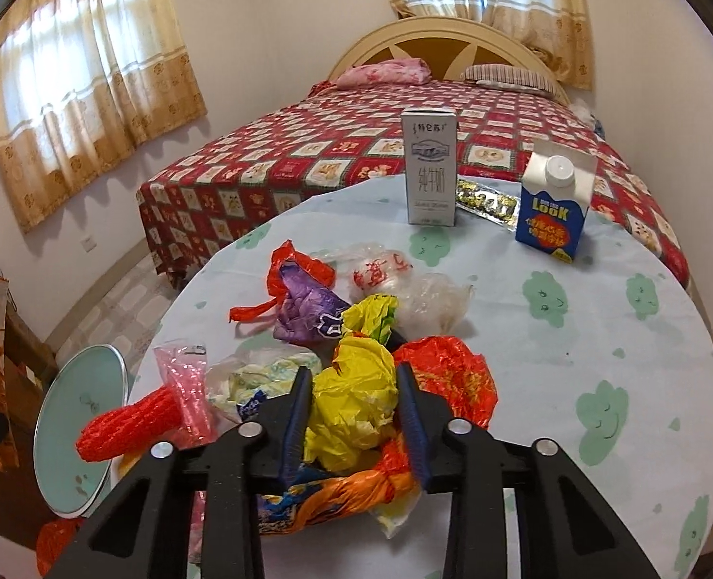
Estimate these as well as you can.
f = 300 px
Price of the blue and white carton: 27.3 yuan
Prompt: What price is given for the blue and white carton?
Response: 27.3 yuan

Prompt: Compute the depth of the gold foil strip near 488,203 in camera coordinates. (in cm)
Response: 32.6 cm.

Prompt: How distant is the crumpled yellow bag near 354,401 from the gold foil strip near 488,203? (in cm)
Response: 30.8 cm.

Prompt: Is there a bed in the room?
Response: Yes, there is a bed in the room.

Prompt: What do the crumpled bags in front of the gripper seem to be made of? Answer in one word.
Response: Plastic

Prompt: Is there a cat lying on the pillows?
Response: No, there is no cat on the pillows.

